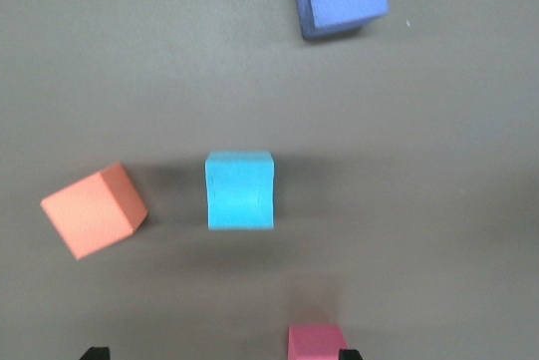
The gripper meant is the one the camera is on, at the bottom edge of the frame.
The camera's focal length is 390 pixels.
Q1. How far sideways must you move the gripper to be aligned with the resting block @ (100, 209)? Give it in cm.
A1. 12.0 left

Q2. What offset, measured in the gripper's frame, separates the fingertips from the light-blue block @ (239, 177)? Give it in cm.
A2. 0.1 right, then 7.7 up, then 17.8 forward

Q3. What is the remaining forward travel for the fingers to reach the resting block @ (100, 209)? Give it in cm.
A3. 17.4

